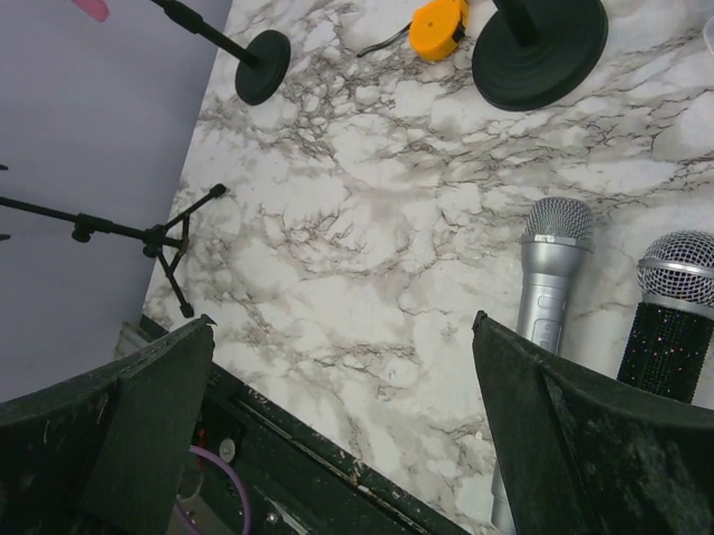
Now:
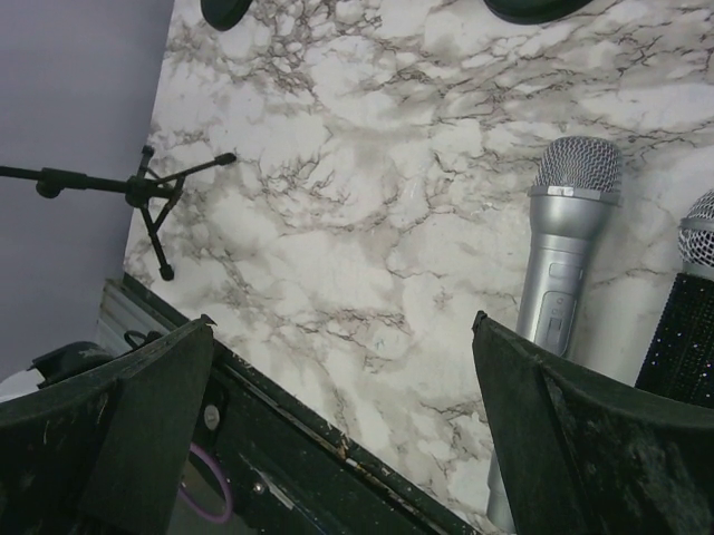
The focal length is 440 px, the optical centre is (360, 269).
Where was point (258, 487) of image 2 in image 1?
[271, 517]
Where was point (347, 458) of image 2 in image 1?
[359, 485]
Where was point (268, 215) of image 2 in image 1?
[290, 262]
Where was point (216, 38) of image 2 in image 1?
[247, 111]
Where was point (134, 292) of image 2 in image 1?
[151, 335]
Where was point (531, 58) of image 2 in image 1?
[519, 137]
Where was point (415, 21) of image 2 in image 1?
[423, 105]
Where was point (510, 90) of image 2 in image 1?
[502, 161]
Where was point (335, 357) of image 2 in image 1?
[350, 387]
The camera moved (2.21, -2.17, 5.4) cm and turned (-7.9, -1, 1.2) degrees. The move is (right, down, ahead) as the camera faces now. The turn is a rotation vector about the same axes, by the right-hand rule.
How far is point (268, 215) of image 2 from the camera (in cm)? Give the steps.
Match in image 1: (290, 262)
Lens distortion: small
Corrected for the turn = (290, 262) rotated by (7.9, 1, -1.2) degrees = (296, 202)
Disparity in x = 296 - 268 = 28 px
Pixels from centre = 296 - 360 = -64 px
Depth = (focal length × move right - pixels from centre × move ahead) / disparity = (440 × 2.21 - (-64) × 5.4) / 28 = (972.4 - (-345.6)) / 28 = 1318 / 28 = 47.1 cm
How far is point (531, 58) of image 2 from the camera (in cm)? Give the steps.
Match in image 1: (519, 137)
Lens distortion: small
Corrected for the turn = (519, 137) rotated by (7.9, 1, -1.2) degrees = (533, 63)
Disparity in y = 63 - 58 = 5 px, too small to triangulate
Depth by eye ≈ 29.4 cm
